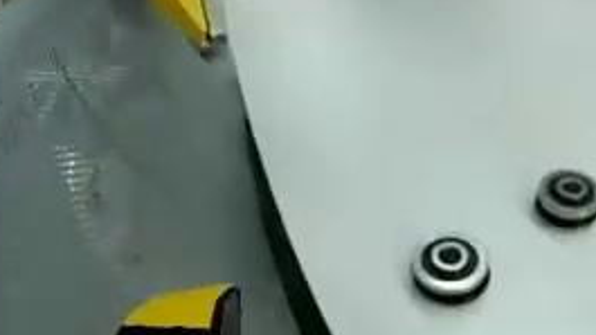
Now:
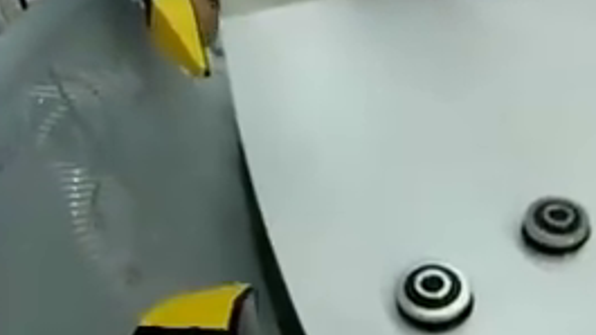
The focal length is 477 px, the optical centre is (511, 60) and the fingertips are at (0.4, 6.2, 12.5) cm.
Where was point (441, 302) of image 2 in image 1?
[458, 275]
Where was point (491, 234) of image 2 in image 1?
[505, 207]
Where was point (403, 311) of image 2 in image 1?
[420, 283]
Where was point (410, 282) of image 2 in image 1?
[427, 254]
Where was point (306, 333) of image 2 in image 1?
[319, 307]
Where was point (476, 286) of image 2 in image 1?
[492, 260]
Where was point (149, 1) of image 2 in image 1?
out of view
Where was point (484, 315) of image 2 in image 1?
[500, 290]
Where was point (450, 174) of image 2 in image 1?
[461, 148]
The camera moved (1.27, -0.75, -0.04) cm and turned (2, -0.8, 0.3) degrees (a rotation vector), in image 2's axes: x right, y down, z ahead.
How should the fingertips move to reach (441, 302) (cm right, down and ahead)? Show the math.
In image 1: (458, 275)
Lens distortion: too large to triangulate
Depth by eye ≈ 22.6 cm
Right of the camera ≈ -3.6 cm
Down from the camera ≈ 12.7 cm
From the fingertips = (right, down, depth) − fingertips = (-3.6, 12.7, 22.6) − (0.4, 6.2, 12.5) = (-4.0, 6.5, 10.1) cm
Between the fingers? no
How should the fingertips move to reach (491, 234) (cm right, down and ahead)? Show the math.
In image 1: (505, 207)
Lens distortion: too large to triangulate
Depth by eye ≈ 29.4 cm
Right of the camera ≈ -1.3 cm
Down from the camera ≈ 11.3 cm
From the fingertips = (right, down, depth) − fingertips = (-1.3, 11.3, 29.4) − (0.4, 6.2, 12.5) = (-1.7, 5.1, 16.9) cm
Between the fingers? no
